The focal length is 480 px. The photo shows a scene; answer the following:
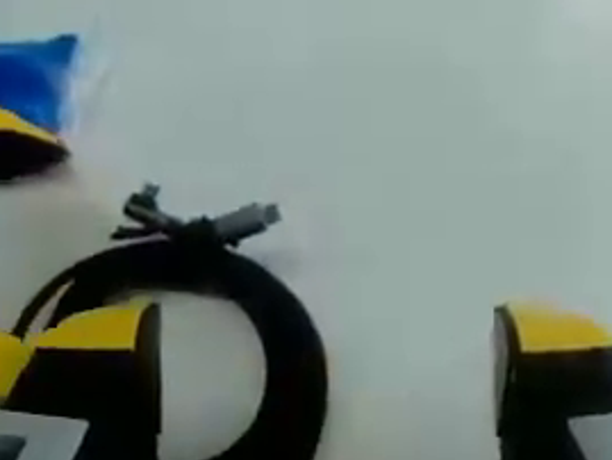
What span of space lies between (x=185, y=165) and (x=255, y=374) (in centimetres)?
10.3

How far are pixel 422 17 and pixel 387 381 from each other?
0.223 metres

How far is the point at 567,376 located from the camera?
0.253 feet

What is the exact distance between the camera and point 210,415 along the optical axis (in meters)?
0.151

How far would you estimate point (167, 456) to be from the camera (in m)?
0.142

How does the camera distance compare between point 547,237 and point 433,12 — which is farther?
point 433,12

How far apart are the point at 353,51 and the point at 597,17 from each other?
185mm

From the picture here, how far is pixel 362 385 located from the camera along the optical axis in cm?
15.5

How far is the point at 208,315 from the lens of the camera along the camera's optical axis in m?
0.172

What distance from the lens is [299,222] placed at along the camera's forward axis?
0.194 meters

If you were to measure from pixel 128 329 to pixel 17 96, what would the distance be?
0.590 feet

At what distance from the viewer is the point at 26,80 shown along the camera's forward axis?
0.212 m

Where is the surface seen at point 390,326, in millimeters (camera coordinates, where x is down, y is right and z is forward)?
(35, 29, 166)

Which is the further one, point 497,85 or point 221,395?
point 497,85

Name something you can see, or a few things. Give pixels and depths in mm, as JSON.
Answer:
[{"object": "smooth white matt table", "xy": [497, 39], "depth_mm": 257}]

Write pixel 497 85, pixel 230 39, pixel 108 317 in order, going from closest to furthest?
pixel 108 317 → pixel 497 85 → pixel 230 39

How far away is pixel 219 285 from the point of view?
0.176 meters

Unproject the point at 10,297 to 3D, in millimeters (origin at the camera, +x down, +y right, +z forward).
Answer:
(36, -122, 175)
